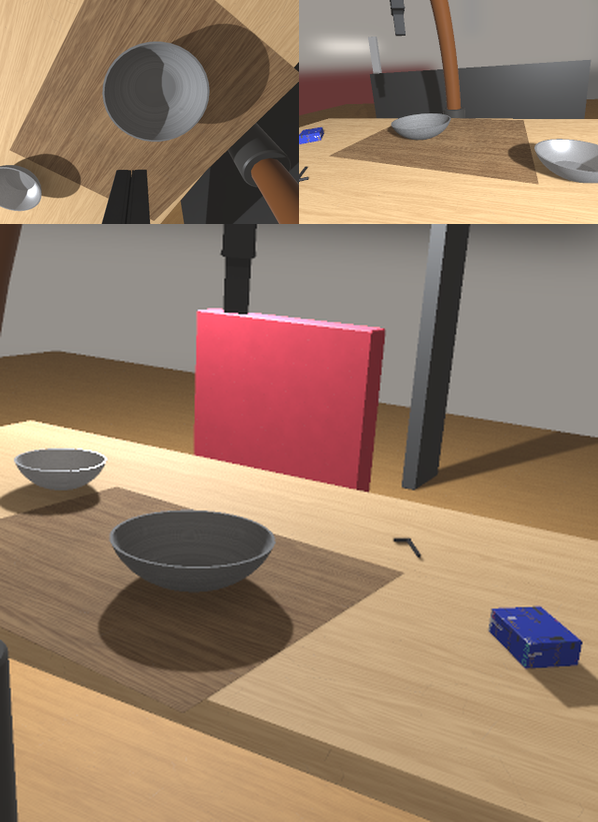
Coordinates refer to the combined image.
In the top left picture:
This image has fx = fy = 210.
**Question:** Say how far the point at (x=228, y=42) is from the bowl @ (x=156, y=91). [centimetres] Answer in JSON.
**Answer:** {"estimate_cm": 13.4}

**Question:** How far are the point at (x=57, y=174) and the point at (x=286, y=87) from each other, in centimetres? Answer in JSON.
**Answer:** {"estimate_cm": 45.7}

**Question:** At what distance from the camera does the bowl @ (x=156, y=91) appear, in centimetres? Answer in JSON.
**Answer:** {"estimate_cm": 35.5}

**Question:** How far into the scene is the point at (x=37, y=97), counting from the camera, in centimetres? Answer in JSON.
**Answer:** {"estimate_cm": 36.5}

